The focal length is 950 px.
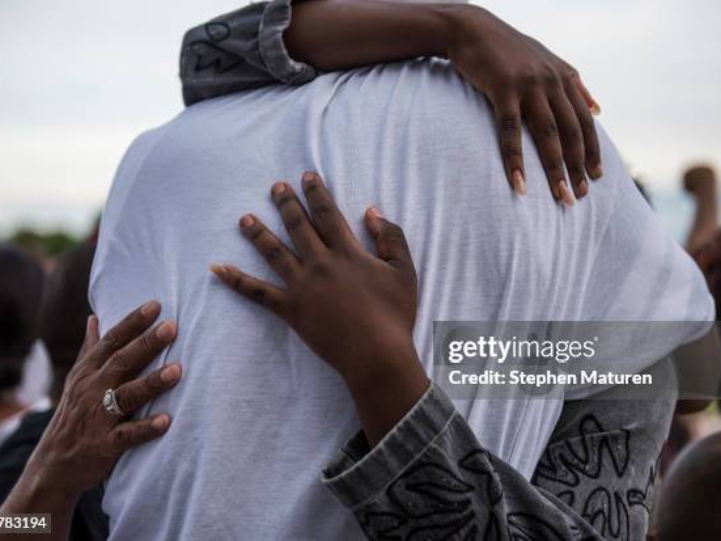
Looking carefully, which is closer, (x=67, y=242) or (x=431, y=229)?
(x=431, y=229)

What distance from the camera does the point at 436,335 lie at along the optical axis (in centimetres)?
131

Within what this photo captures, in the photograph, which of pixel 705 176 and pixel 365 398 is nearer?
pixel 365 398

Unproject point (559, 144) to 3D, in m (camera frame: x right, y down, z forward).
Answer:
(0.28, -0.18, 1.36)

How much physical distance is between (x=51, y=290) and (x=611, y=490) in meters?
2.01

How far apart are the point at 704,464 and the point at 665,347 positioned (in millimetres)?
1193

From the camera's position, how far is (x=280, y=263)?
1274 mm

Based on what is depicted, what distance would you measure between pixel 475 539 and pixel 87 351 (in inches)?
28.5

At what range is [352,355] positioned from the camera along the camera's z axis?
1204mm

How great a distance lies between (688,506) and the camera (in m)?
2.37

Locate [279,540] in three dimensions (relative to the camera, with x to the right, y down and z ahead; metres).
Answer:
(-0.11, 0.36, 1.27)

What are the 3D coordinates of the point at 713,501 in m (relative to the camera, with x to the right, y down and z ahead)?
(0.87, 0.57, 2.34)

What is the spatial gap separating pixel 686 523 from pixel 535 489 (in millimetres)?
1258

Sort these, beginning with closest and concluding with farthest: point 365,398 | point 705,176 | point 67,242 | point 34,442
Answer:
point 365,398 → point 34,442 → point 705,176 → point 67,242

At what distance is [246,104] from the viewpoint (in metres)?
1.46

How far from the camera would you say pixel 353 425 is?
128 cm

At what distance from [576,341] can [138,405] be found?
0.64 m

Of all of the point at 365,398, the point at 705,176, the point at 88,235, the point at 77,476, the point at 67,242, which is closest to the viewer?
the point at 365,398

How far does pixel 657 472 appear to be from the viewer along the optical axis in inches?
57.3

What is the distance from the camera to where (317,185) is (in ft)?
4.24

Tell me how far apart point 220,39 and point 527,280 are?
634mm

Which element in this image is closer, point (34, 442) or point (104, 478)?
point (104, 478)

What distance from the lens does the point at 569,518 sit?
128 centimetres
